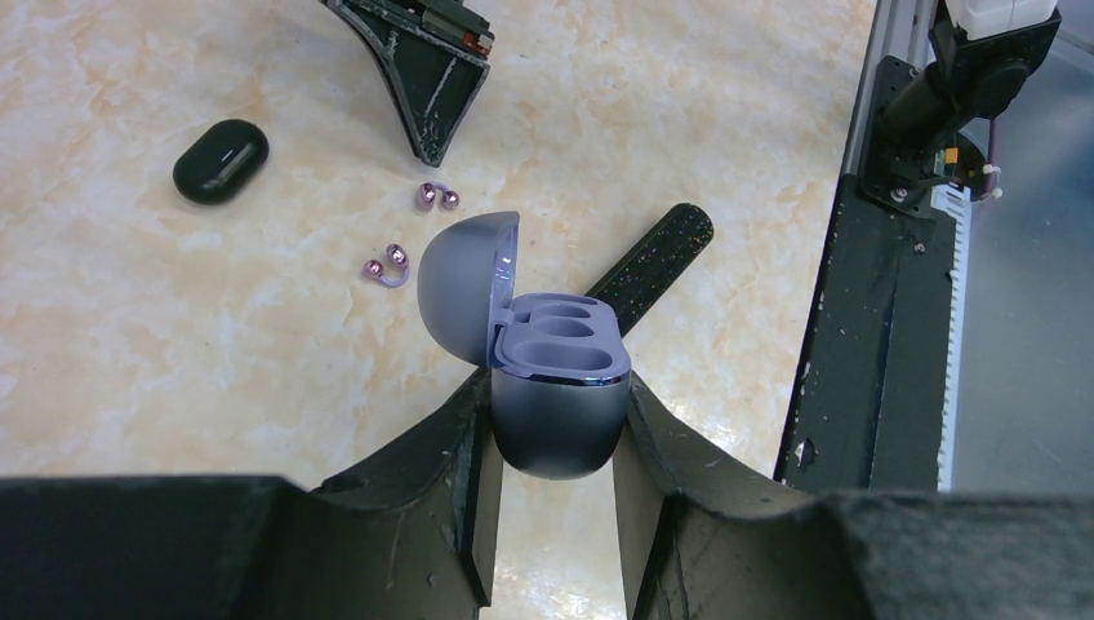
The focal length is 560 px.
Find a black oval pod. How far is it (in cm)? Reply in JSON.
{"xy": [218, 164], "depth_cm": 35.8}
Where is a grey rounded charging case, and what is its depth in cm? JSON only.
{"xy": [541, 336], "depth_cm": 11.1}
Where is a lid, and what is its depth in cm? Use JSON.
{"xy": [468, 258], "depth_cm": 10.4}
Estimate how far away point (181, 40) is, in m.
0.412
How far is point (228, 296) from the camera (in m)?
0.349
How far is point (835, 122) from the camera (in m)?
0.538
